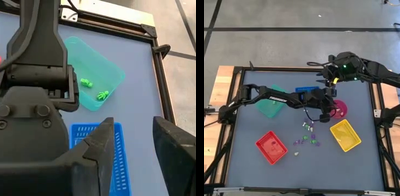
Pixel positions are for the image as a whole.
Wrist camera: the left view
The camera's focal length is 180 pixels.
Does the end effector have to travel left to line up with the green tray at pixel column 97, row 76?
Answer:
Yes
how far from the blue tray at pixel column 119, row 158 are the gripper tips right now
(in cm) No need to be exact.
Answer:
30
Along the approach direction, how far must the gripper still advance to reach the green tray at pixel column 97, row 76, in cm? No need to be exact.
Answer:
41
